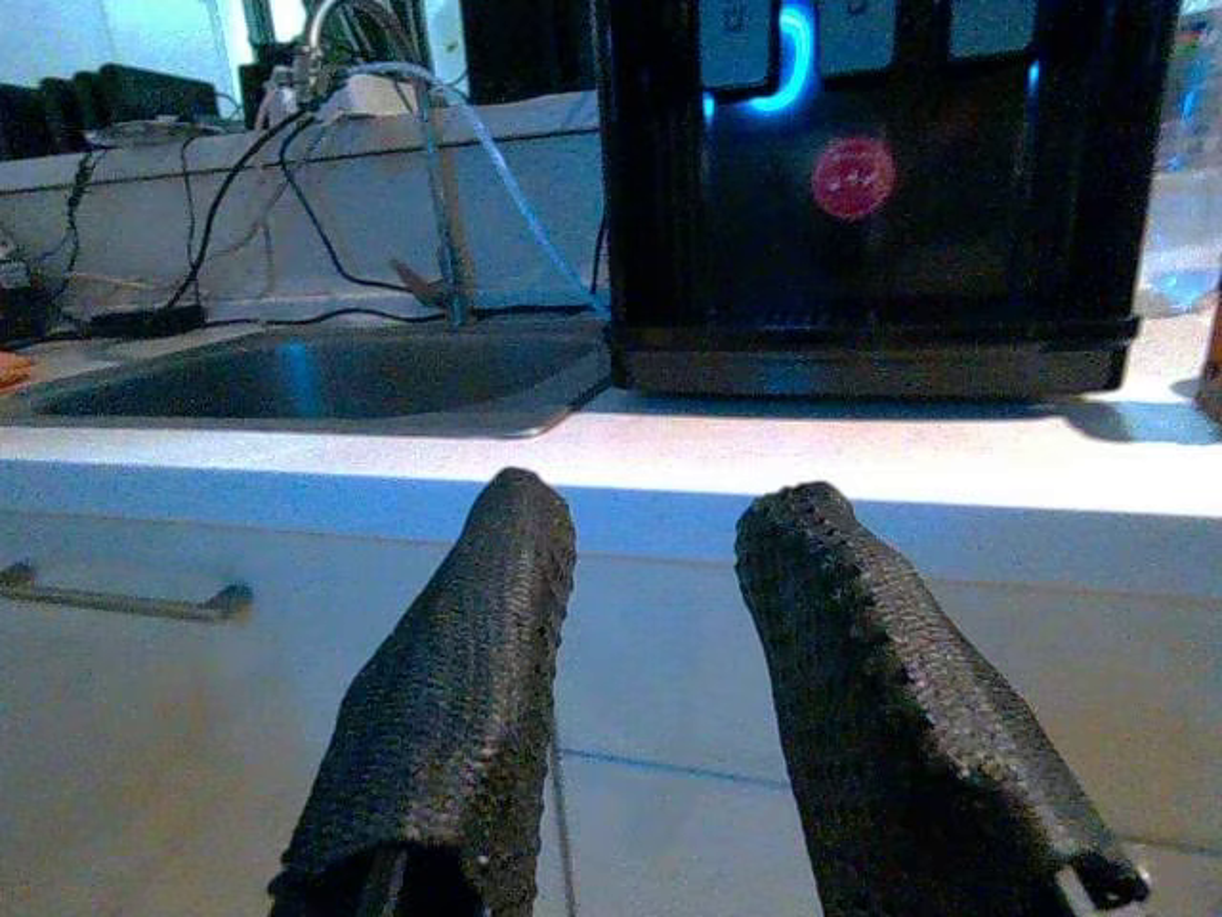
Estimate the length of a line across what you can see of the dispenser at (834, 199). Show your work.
Physical size ≈ 27.4 cm
Endpoints: (608, 199), (1146, 199)
Size in the image = 1146 − 608 = 538 px
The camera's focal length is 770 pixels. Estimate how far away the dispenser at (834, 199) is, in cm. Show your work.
Depth = focal length × physical size ÷ size in the image = 770 × 27.4 ÷ 538 = 39.2 cm
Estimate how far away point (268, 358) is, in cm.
81.6
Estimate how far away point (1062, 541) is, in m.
0.29
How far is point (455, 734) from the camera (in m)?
0.06
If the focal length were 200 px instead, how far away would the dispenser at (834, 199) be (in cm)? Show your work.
Depth = focal length × physical size ÷ size in the image = 200 × 27.4 ÷ 538 = 10.2 cm
